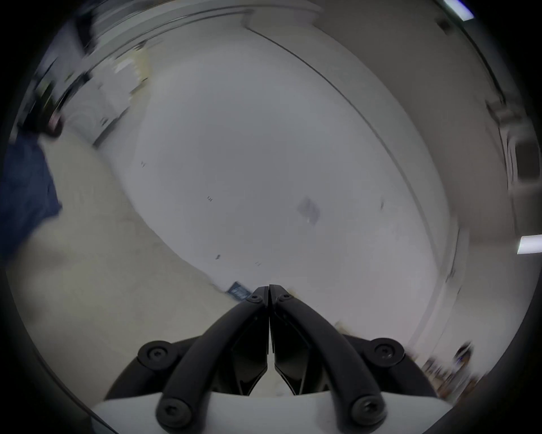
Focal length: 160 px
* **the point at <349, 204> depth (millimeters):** 1525
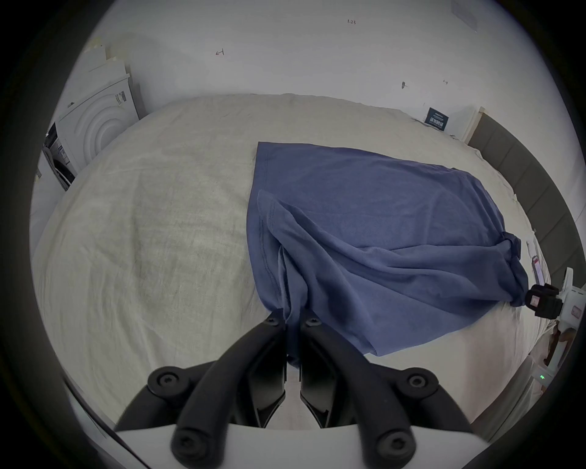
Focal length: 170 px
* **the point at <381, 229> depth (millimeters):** 204
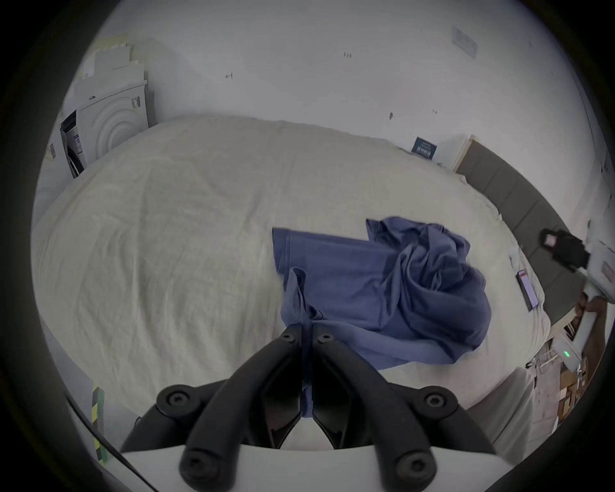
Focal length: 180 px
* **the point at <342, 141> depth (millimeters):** 691
